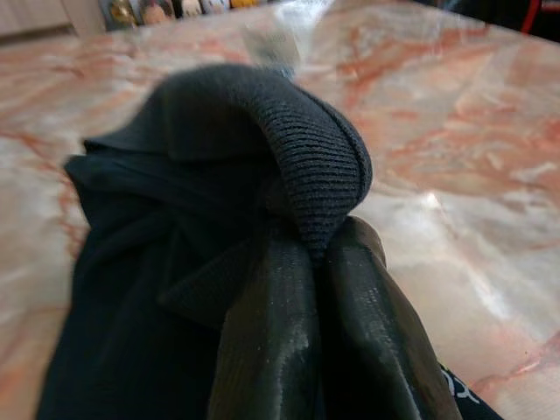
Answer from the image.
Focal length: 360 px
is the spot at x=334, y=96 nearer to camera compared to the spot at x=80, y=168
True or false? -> false
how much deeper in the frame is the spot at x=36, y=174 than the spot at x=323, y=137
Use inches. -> 10
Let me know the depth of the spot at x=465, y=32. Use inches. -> 21
